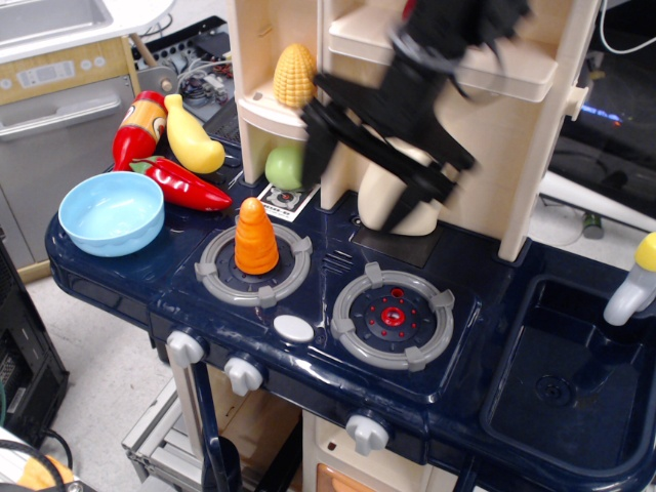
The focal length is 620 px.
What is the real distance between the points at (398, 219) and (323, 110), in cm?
7.3
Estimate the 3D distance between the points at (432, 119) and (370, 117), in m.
0.04
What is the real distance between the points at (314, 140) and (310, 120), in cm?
1.2
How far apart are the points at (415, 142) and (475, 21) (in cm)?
6.9
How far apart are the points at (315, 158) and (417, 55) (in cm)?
9.0
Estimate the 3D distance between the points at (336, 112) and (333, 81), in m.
0.02
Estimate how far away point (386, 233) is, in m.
0.36
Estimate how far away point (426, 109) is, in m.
0.33
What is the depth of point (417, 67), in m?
0.29
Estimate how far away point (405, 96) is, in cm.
30.8
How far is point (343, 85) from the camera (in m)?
0.34
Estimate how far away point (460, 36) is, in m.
0.29
